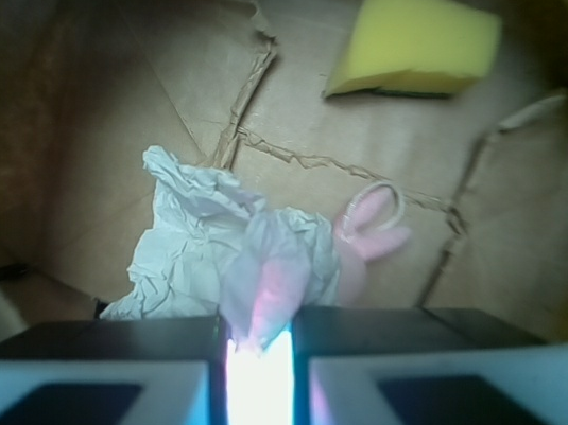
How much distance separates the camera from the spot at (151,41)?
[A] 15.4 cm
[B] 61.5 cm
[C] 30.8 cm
A

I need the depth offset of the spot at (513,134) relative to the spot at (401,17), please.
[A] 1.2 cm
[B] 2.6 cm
B

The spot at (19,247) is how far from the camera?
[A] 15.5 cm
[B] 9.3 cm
A

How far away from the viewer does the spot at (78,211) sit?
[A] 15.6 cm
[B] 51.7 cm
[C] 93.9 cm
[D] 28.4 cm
A

